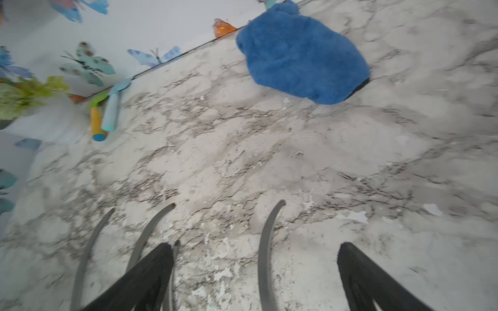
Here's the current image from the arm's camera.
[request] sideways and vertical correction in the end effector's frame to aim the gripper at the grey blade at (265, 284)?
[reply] right 0.7 inches, down 5.6 inches
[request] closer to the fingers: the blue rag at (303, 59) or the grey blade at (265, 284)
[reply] grey blade
